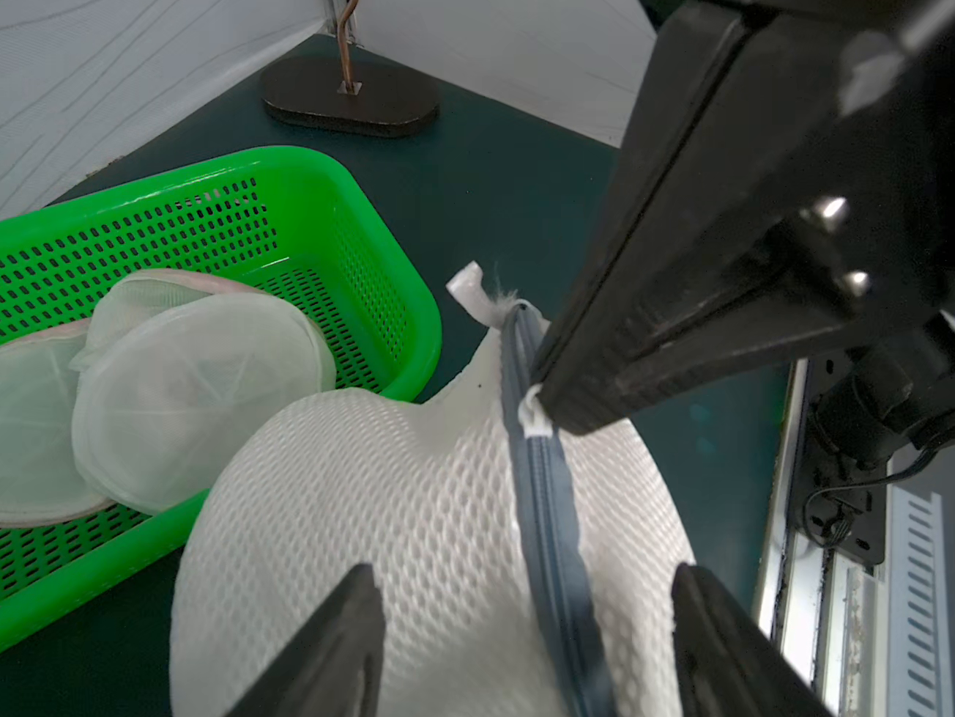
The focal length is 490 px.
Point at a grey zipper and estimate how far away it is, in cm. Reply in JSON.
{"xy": [549, 526], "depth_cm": 10.1}
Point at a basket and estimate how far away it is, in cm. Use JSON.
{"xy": [266, 218], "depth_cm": 43.8}
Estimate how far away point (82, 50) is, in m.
0.485
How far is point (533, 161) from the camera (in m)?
0.593
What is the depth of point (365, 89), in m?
0.619
